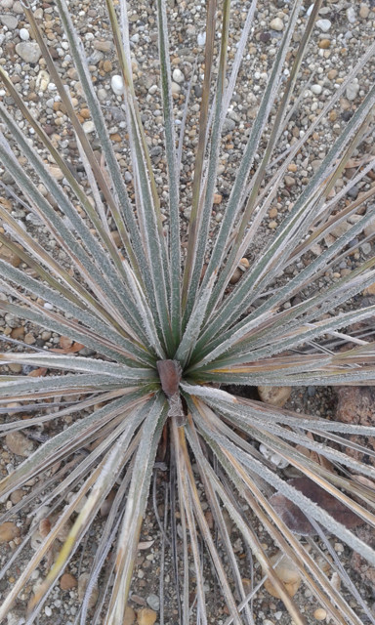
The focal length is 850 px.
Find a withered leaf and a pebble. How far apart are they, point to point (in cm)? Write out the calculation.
Withered leaf: pixel (317, 498), depth ≈ 64.1 cm
Pebble: pixel (284, 576), depth ≈ 62.9 cm
Difference in the image plane ≈ 6.1 cm
Depth difference = 64.1 - 62.9 = 1.2 cm
Distance = √(difference in the image plane² + depth difference²) = √(6.1² + 1.2²) = 6.2 cm
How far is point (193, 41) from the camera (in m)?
0.74
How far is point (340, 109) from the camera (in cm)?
73.6
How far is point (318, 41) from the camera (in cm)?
74.7
